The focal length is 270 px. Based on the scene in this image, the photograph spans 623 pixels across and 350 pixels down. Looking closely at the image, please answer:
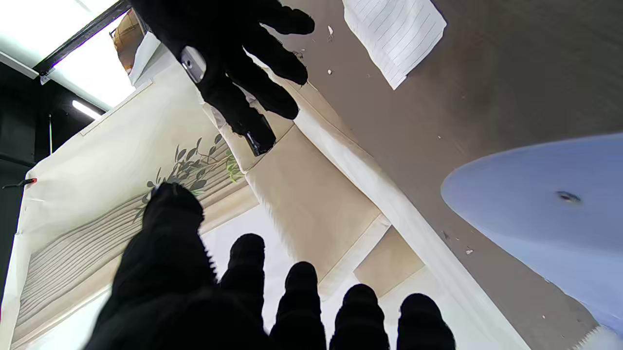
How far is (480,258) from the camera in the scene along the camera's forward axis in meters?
0.39

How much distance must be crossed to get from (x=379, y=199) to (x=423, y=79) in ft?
1.10

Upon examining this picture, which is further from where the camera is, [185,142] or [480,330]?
[185,142]

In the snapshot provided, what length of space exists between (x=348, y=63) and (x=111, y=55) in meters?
2.98

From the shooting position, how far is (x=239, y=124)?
194 millimetres

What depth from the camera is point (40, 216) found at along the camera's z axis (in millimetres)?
980

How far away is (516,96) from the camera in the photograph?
0.580ft

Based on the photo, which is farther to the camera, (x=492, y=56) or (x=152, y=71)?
(x=152, y=71)

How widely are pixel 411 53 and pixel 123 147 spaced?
1.10 meters

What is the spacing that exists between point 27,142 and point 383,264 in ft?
9.88

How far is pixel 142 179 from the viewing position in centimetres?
89.0

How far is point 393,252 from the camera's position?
506mm

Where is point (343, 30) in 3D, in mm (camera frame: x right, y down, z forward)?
(60, -213, 379)

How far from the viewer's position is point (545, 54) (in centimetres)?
14.4

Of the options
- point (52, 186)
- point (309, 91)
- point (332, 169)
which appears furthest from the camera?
point (52, 186)

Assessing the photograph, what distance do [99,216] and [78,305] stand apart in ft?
0.92

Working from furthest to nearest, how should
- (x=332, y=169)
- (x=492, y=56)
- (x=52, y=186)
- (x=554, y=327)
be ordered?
(x=52, y=186) > (x=332, y=169) > (x=554, y=327) > (x=492, y=56)

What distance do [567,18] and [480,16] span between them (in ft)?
0.17

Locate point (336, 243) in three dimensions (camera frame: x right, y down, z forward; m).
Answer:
(0.072, 0.134, 0.555)

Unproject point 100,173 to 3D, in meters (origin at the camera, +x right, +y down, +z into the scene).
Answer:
(-0.750, -0.022, 0.987)

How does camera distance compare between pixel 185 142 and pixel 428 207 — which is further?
pixel 185 142

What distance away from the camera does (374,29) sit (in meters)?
0.29

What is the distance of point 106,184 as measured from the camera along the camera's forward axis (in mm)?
942
